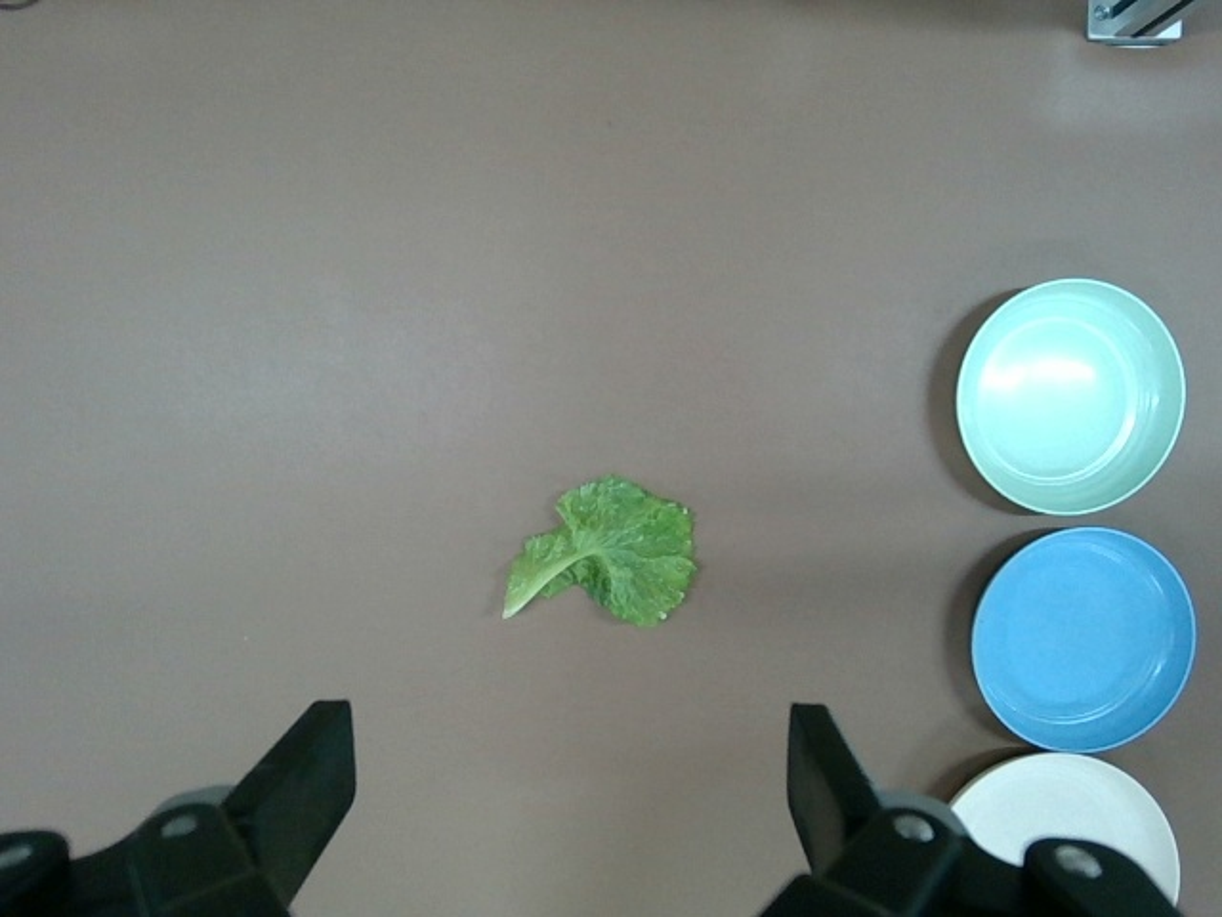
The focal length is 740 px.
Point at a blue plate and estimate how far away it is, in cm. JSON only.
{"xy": [1083, 635], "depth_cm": 65.2}
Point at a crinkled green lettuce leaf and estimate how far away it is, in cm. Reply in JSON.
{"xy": [621, 545], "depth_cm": 62.7}
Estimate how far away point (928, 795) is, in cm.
66.3
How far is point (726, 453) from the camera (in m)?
0.638
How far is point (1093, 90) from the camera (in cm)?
62.9
